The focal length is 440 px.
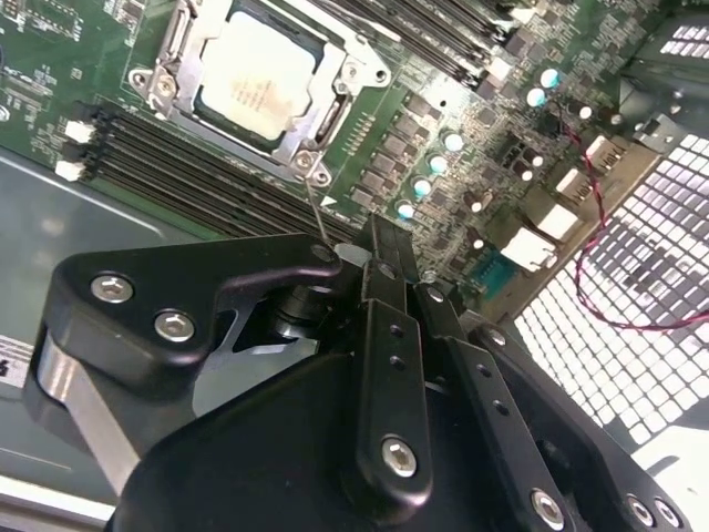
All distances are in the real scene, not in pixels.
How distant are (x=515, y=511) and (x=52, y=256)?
26.2 cm

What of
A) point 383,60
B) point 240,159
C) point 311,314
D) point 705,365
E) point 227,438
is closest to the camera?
point 227,438

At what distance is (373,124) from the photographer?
0.698 ft

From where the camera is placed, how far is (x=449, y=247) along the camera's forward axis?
0.248 meters

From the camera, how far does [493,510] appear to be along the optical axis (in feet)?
0.216

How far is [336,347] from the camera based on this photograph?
0.343ft

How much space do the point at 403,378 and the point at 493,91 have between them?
0.566 feet

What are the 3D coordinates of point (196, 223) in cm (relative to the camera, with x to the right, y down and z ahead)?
(-8.4, -2.2, 23.6)

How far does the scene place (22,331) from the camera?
0.283 meters

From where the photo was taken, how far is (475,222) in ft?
0.788

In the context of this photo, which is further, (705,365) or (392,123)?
(392,123)

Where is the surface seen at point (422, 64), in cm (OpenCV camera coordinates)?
(3.2, -9.1, 20.0)

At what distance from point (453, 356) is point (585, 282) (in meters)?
0.131

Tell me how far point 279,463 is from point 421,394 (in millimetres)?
28

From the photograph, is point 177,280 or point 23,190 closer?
point 177,280

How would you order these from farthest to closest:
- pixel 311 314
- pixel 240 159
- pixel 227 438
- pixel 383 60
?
1. pixel 240 159
2. pixel 383 60
3. pixel 311 314
4. pixel 227 438

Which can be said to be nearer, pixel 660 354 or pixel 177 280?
pixel 177 280

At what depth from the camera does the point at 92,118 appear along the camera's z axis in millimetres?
194

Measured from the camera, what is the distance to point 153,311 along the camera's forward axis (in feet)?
0.234

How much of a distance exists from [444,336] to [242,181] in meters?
0.155

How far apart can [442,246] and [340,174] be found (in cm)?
7.1

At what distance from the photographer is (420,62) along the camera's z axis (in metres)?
0.199

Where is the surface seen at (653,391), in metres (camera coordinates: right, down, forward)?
(0.102, 0.044, 0.148)
